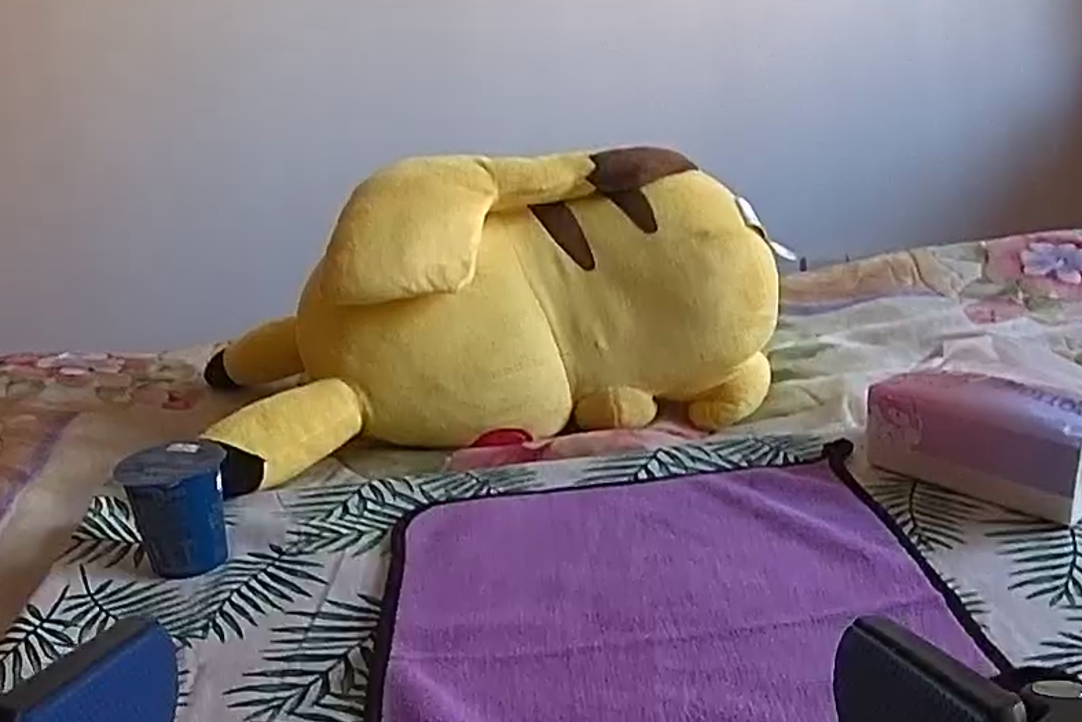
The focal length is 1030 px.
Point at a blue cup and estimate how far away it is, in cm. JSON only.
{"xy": [178, 510], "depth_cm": 55.9}
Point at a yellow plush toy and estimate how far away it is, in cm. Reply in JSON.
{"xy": [546, 304], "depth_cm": 77.6}
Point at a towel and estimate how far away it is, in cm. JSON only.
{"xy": [642, 607], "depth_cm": 49.6}
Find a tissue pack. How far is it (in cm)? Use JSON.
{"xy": [1000, 442], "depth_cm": 55.2}
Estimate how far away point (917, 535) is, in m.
0.545
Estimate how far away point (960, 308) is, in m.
0.982
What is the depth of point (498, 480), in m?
0.668
